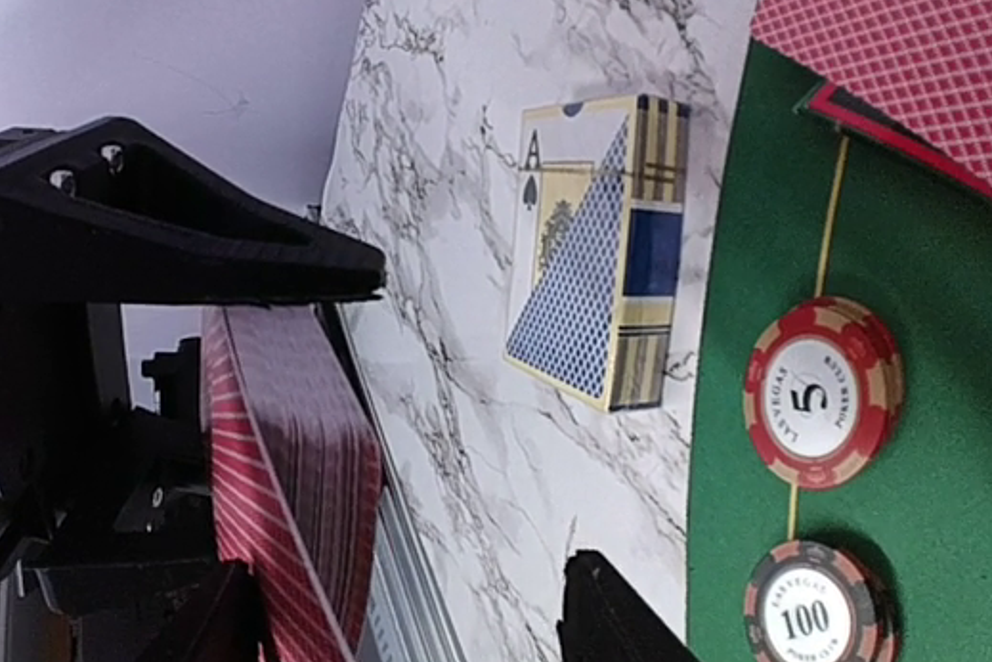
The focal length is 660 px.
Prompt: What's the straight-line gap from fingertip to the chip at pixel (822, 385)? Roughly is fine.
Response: About 9 cm.

